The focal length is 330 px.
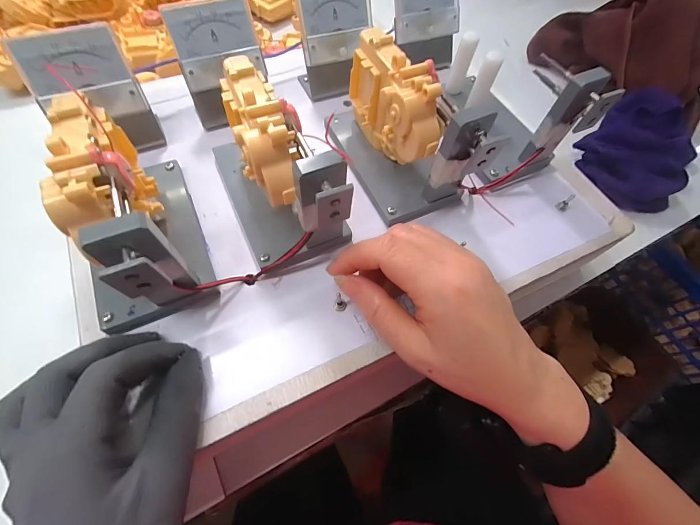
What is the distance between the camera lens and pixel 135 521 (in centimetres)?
14.4

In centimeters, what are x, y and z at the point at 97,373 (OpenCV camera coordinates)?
(-12.1, 5.3, 15.8)

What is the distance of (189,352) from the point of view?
188 mm

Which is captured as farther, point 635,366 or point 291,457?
point 635,366

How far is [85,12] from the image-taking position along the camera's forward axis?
0.412 m

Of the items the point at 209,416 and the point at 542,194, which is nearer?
the point at 209,416

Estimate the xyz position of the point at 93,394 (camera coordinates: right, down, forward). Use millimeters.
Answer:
(-119, 61, 152)

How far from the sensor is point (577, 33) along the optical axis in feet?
1.423

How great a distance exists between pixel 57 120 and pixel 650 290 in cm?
138.5

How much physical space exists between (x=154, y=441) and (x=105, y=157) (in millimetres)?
144

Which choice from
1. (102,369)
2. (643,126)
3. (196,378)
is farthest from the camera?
(643,126)

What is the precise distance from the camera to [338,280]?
20.1 centimetres

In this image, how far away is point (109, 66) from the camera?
0.233 m

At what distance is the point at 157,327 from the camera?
0.202 meters

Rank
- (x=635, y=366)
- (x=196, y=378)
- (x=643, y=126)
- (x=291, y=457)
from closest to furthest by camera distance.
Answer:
(x=196, y=378) → (x=291, y=457) → (x=643, y=126) → (x=635, y=366)

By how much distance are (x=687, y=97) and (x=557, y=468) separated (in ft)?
1.551

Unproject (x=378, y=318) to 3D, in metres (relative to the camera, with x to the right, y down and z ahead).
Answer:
(0.017, 0.033, 0.193)

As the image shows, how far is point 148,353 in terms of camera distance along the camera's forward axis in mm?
171

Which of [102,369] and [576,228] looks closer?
[102,369]

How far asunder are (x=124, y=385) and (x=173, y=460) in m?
0.044

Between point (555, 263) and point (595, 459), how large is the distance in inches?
4.99

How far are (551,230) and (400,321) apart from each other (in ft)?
0.533

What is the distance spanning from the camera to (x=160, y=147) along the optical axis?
10.83 inches
